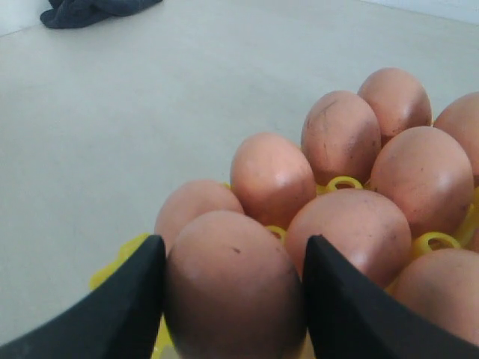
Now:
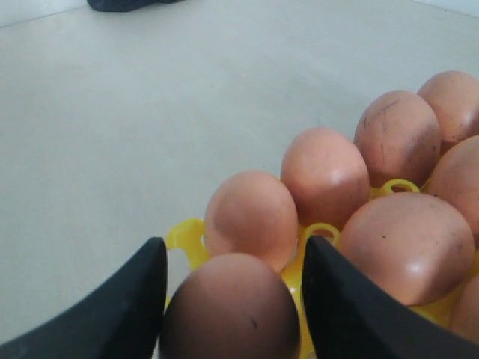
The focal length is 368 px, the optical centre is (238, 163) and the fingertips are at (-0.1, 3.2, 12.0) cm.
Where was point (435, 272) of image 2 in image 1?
[369, 264]
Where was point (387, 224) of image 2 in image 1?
[324, 221]
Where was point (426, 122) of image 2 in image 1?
[365, 119]
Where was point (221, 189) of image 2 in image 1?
[169, 200]
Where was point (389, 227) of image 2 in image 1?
[326, 225]
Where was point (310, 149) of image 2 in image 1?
[254, 154]
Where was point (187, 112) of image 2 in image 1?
[144, 125]
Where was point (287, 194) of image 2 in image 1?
[233, 200]
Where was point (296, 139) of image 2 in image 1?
[242, 145]
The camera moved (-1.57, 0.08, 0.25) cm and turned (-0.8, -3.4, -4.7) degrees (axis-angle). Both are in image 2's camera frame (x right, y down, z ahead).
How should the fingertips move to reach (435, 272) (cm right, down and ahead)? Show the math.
Match in image 1: (369, 264)
Lens distortion: small
With the camera's turn undone = (369, 264) rotated by (0.8, 3.4, 4.7) degrees = (385, 272)
Shift in x = 385 − 435 = -50 px
Pixels from centre = 385 − 238 = 147 px
Depth = (focal length × move right − pixels from centre × move ahead) ÷ shift = (368 × (-1.57) − 147 × 0.25) ÷ (-50) = (-577.76 − 36.75) ÷ (-50) = -614.51 ÷ (-50) = 12.3 cm
Right of the camera = (x − centre x) × depth ÷ focal length = (435 − 238) × 12.3 ÷ 368 = 6.6 cm
Down from the camera = (y − centre y) × depth ÷ focal length = (272 − 163) × 12.3 ÷ 368 = 3.6 cm
From the fingertips = (right, down, depth) − fingertips = (6.6, 3.6, 12.3) − (-0.1, 3.2, 12.0) = (6.7, 0.4, 0.3) cm
Would closing now pinch that exact spot? no
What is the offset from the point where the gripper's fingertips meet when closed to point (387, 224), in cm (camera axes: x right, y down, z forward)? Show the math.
Match in image 1: (324, 221)
Lens distortion: small
With the camera's turn undone = (324, 221) rotated by (0.8, 3.4, 4.7) degrees = (342, 224)
Shift in x = 342 − 387 = -45 px
Pixels from centre = 342 − 238 = 104 px
Depth = (focal length × move right − pixels from centre × move ahead) ÷ shift = (368 × (-1.57) − 104 × 0.25) ÷ (-45) = (-577.76 − 26) ÷ (-45) = -603.76 ÷ (-45) = 13.4 cm
Right of the camera = (x − centre x) × depth ÷ focal length = (387 − 238) × 13.4 ÷ 368 = 5.4 cm
Down from the camera = (y − centre y) × depth ÷ focal length = (224 − 163) × 13.4 ÷ 368 = 2.2 cm
From the fingertips = (right, down, depth) − fingertips = (5.4, 2.2, 13.4) − (-0.1, 3.2, 12.0) = (5.5, -1.0, 1.4) cm
Would closing now pinch that exact spot? no
